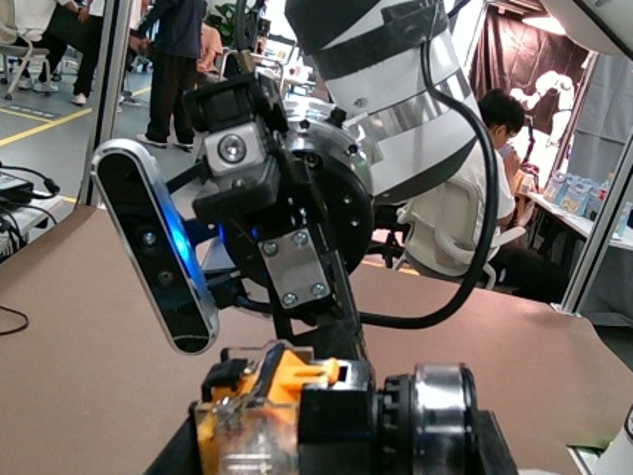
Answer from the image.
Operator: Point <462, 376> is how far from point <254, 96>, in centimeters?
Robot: 22.5
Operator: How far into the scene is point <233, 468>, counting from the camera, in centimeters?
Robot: 13.7
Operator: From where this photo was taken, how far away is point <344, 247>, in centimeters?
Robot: 37.1
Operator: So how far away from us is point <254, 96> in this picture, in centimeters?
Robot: 32.5
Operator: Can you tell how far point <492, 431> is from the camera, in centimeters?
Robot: 14.0
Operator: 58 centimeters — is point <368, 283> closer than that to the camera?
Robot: no
